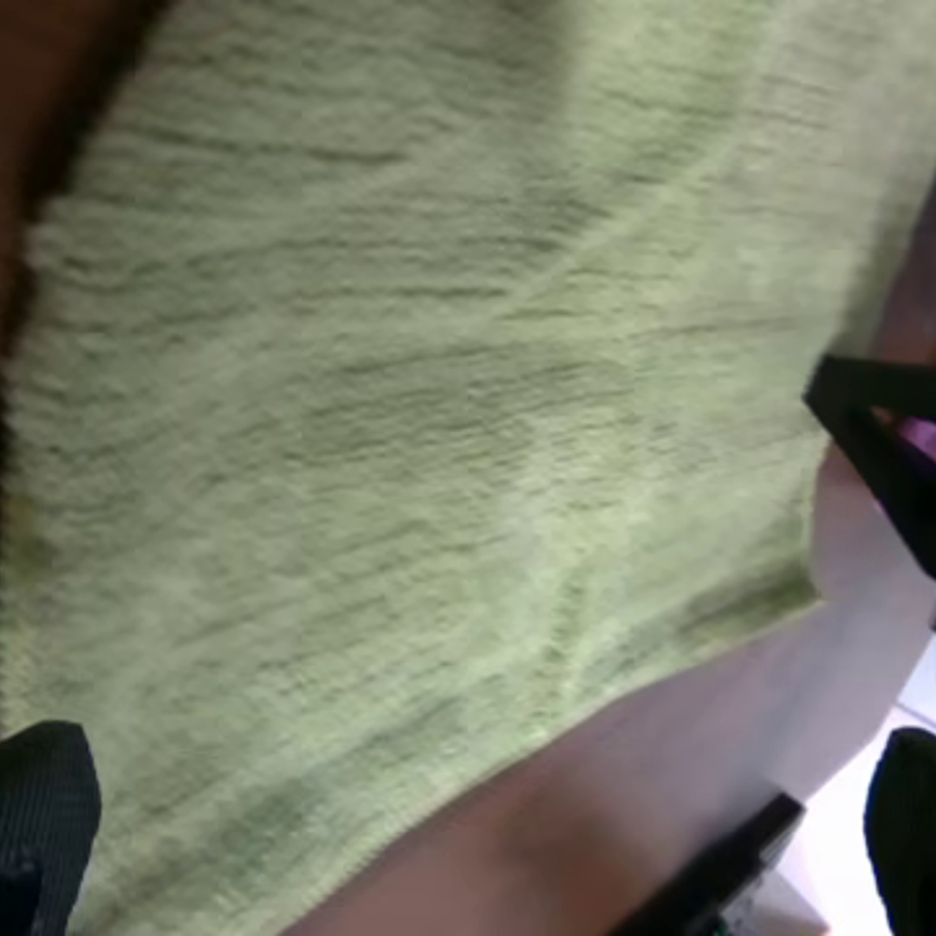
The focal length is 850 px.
(1) How big a vertical shift, in the gripper's own frame, aims the gripper at the green cloth at pixel [464, 245]? In centimeters, please.
Solution: 4.2 centimeters up.
(2) Robot, how far forward along the tool axis is the green cloth at pixel [464, 245] from your fingertips? In centimeters, please.
Solution: I'd say 7.9 centimeters.
